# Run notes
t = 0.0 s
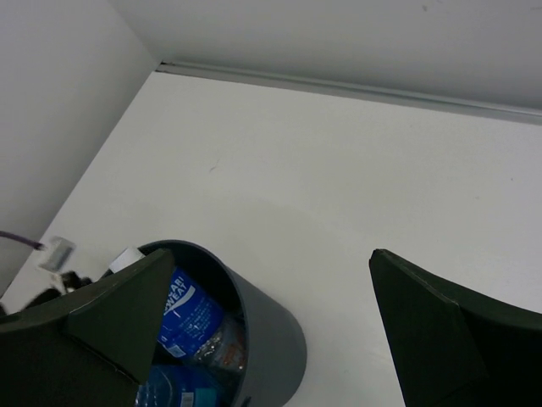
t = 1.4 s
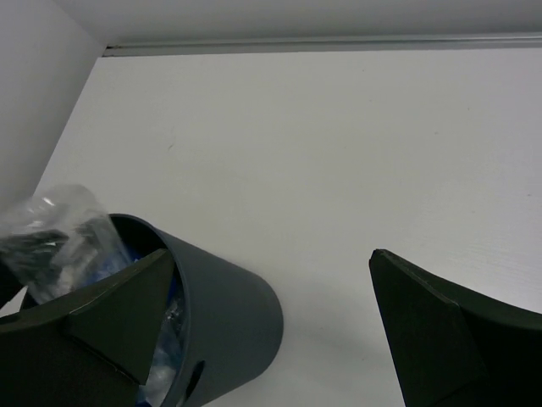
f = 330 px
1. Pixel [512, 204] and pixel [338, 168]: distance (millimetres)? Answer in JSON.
{"answer_mm": 222}
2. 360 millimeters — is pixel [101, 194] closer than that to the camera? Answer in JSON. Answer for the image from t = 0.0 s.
{"answer": false}
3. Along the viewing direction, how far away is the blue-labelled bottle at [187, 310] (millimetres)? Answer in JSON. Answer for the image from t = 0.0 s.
{"answer_mm": 313}
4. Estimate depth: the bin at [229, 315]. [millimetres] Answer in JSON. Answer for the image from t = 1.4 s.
{"answer_mm": 297}
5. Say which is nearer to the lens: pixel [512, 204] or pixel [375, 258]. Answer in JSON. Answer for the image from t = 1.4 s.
{"answer": "pixel [375, 258]"}
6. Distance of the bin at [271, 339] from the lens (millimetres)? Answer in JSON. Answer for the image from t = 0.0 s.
{"answer_mm": 309}
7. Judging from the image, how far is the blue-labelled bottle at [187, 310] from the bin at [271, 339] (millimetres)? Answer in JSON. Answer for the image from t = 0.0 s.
{"answer_mm": 83}
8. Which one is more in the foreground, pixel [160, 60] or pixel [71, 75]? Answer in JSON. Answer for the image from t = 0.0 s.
{"answer": "pixel [71, 75]"}
